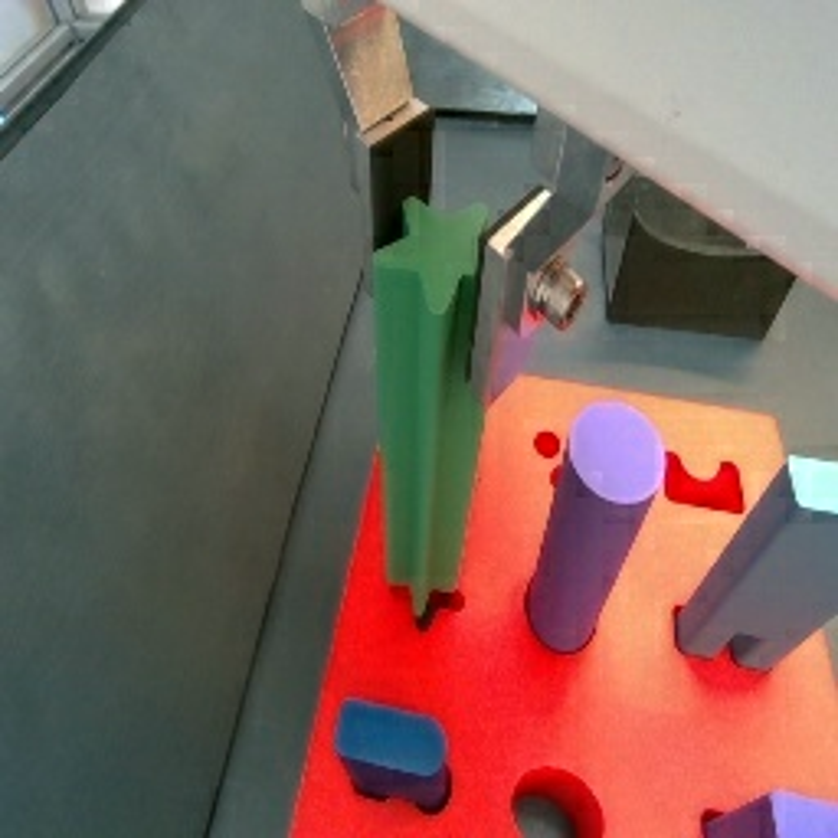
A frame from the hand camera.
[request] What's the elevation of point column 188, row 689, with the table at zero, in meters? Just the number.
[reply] 0.029
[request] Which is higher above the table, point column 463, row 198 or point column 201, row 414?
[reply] point column 201, row 414
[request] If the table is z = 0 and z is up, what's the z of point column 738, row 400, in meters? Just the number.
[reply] 0.000
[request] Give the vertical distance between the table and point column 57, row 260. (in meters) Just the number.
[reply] 0.133
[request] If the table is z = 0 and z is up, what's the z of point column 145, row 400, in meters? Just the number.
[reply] 0.084
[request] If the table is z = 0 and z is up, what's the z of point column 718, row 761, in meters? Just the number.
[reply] 0.050
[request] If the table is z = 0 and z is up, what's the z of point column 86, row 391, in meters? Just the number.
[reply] 0.103
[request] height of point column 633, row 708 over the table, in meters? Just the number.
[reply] 0.049
